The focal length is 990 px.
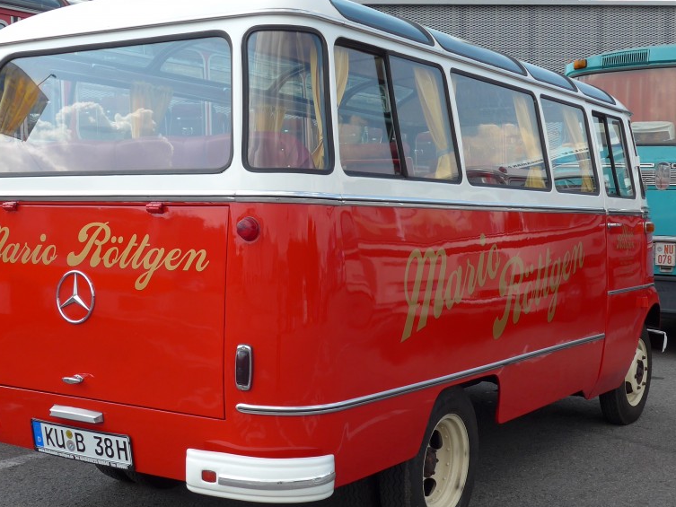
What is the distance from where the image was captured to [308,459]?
11.6ft

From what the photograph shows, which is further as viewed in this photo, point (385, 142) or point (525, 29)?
point (525, 29)

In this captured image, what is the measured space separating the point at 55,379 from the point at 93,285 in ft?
1.45

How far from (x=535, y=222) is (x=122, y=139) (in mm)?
2231

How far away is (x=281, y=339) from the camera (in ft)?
11.4

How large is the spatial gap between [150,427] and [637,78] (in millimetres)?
7497

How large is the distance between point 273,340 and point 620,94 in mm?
7394

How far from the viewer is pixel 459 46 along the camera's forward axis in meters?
4.73

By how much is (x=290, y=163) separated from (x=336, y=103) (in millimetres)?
326

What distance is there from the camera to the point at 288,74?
364cm

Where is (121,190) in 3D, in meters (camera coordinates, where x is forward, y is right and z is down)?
(3.81, -0.84, -0.24)

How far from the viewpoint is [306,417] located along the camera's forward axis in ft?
11.6

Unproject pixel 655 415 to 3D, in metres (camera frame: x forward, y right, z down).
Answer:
(7.19, 2.30, 1.18)

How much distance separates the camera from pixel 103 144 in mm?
4019

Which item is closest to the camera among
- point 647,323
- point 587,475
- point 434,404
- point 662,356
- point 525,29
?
point 434,404

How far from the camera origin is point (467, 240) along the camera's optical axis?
4441 mm

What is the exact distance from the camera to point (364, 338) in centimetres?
373

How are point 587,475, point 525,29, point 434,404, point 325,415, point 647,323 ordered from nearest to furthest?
point 325,415, point 434,404, point 587,475, point 647,323, point 525,29

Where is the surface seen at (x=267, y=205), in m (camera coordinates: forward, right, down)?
(3.49, -0.25, -0.17)

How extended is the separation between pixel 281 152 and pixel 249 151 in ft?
0.38

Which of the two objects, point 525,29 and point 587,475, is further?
point 525,29

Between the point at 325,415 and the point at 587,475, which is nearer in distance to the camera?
the point at 325,415

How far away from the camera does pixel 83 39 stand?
4.10 meters
